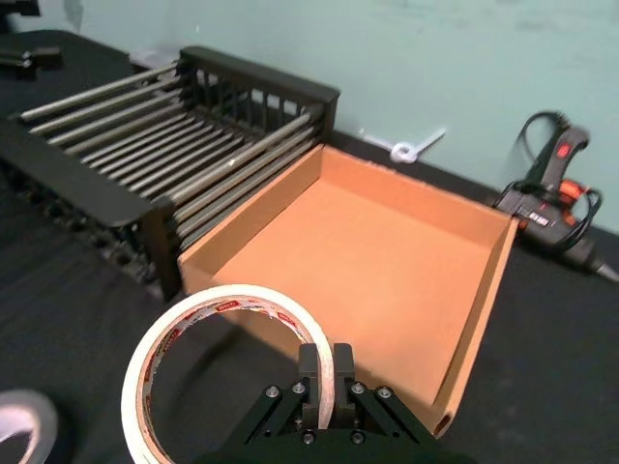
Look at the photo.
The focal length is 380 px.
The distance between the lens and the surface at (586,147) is 348 millimeters.
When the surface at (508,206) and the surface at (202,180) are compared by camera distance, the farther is the surface at (508,206).
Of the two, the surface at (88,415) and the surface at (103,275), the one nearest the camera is the surface at (88,415).
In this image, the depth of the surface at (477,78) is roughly 371 millimeters.
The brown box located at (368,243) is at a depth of 346 millimeters.
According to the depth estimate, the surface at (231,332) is 271 millimeters from the camera.
